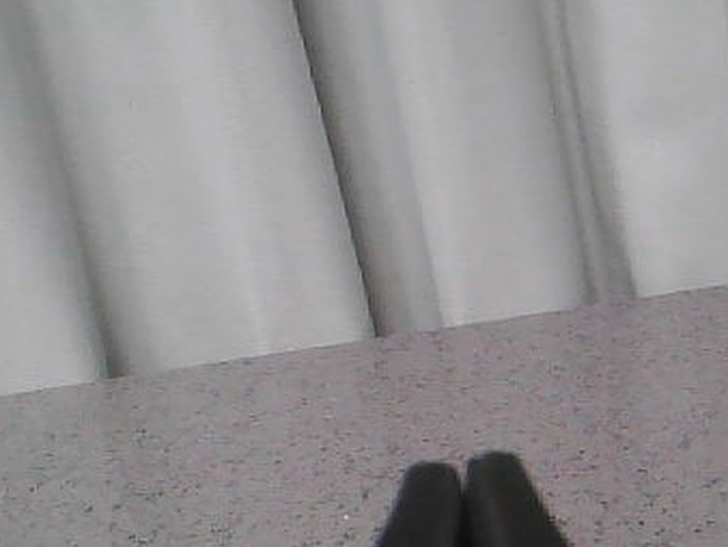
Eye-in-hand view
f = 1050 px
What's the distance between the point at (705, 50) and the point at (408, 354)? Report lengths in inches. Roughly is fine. 10 in
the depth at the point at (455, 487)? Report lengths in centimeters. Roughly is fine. 10 cm
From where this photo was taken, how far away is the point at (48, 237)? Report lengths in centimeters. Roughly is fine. 67 cm
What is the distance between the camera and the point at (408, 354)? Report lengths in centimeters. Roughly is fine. 64 cm
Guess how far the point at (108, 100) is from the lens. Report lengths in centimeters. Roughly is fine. 67 cm
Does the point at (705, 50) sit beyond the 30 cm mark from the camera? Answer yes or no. yes
